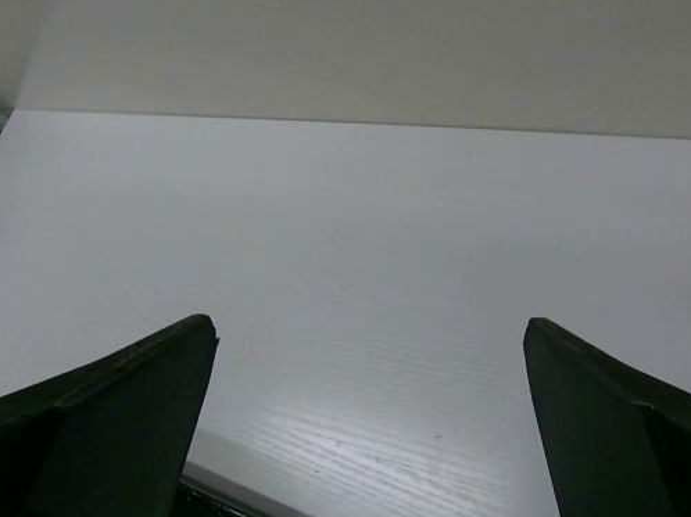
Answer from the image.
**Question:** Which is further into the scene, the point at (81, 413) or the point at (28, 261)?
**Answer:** point at (28, 261)

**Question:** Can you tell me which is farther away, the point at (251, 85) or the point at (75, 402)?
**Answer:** point at (251, 85)

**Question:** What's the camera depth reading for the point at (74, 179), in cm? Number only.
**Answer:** 64.4

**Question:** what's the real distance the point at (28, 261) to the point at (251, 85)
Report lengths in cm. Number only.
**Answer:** 33.7

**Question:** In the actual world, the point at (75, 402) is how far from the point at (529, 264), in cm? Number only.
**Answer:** 33.5

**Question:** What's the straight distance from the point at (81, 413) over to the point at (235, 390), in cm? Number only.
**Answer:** 36.6

